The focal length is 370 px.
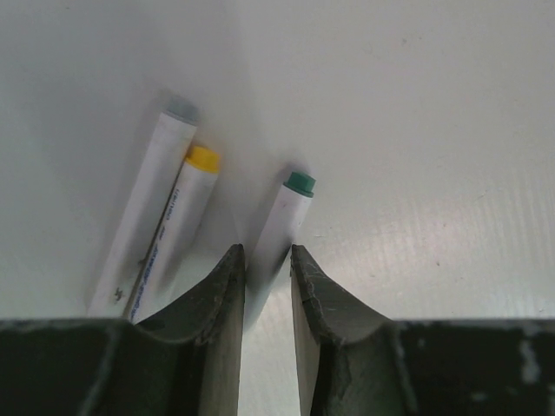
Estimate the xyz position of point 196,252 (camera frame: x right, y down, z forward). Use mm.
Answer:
(-32, 18, 149)

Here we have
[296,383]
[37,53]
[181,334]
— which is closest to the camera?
[181,334]

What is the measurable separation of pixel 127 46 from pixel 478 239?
0.163 m

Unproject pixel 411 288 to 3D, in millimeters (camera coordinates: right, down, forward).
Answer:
(60, 36, 168)

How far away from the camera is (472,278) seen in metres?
0.172

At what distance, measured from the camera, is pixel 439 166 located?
0.157m

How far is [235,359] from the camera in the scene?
9.7 centimetres

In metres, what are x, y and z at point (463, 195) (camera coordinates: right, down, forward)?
(0.080, -0.005, 0.161)

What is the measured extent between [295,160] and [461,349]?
118 millimetres

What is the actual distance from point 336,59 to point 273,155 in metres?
0.043

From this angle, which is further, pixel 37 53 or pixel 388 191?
pixel 388 191

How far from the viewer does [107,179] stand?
137 millimetres

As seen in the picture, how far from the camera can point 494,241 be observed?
0.555 ft

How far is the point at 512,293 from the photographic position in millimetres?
177

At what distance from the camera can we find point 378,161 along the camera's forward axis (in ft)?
0.499

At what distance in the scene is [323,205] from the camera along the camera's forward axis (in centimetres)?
15.3

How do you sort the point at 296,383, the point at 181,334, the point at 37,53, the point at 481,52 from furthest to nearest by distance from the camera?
the point at 296,383
the point at 481,52
the point at 37,53
the point at 181,334

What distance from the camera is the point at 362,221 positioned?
15.7 cm

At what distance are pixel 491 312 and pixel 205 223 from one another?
141 mm

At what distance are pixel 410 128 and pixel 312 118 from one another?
0.041 meters

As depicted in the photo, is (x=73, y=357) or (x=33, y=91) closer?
(x=73, y=357)

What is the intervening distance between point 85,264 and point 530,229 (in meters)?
0.192

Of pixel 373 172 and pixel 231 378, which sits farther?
pixel 373 172
